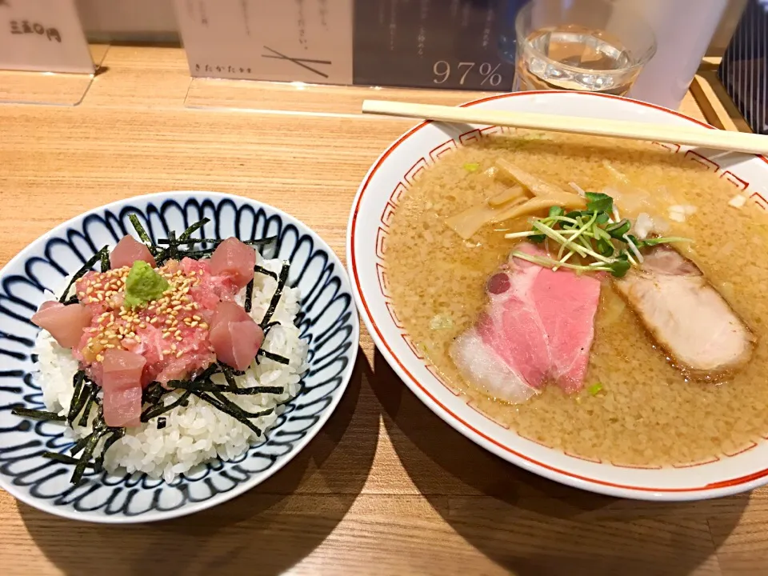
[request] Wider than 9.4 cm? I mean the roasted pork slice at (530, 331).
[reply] No
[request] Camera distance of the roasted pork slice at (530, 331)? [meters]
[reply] 0.338
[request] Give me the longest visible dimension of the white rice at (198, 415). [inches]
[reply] 4.4
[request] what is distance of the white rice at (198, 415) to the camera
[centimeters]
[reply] 33.4
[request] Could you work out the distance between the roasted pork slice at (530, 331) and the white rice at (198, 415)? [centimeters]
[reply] 15.7
